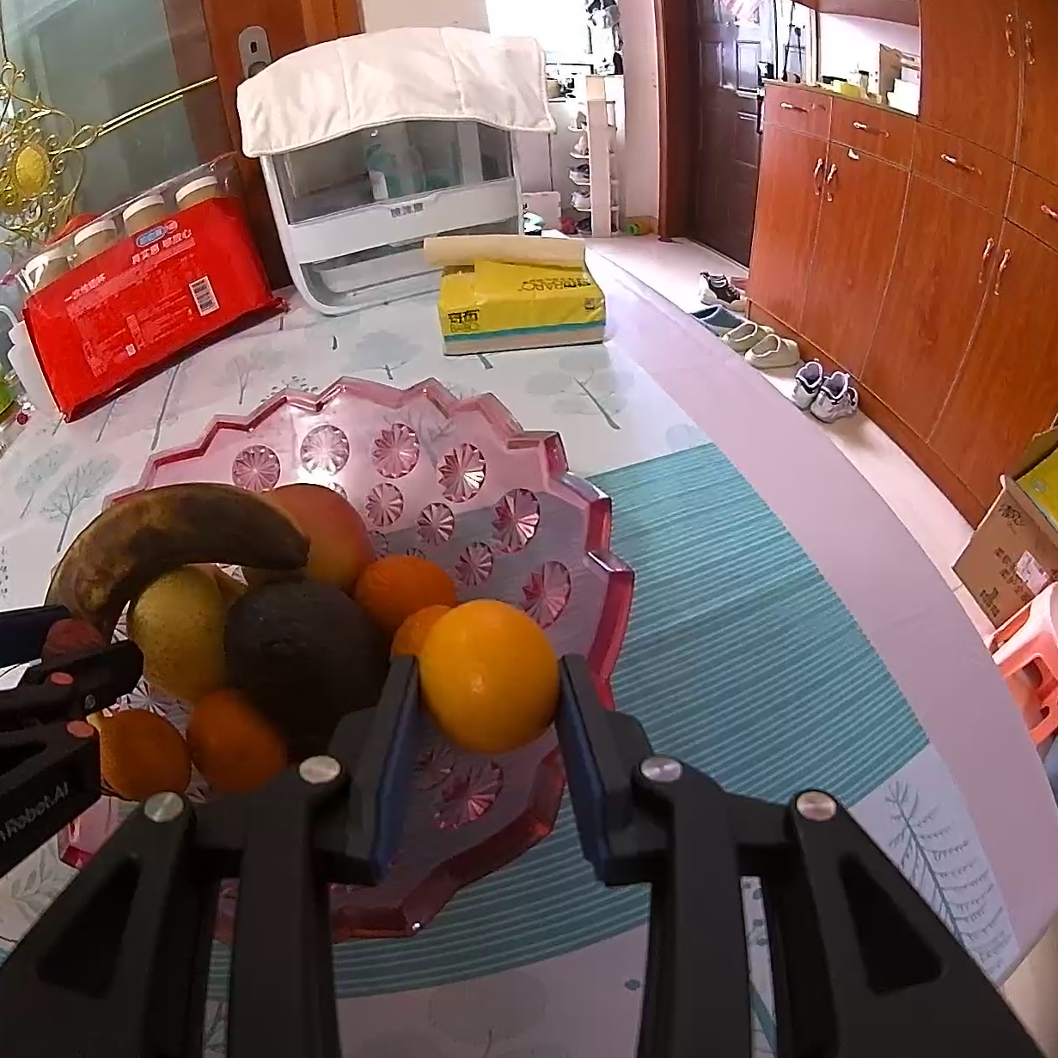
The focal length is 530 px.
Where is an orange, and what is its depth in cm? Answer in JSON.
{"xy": [491, 687], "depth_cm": 10.0}
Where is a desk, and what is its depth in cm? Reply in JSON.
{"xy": [744, 595], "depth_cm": 24.4}
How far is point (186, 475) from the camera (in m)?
0.265
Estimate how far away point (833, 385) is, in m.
1.440
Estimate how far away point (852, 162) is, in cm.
105.1
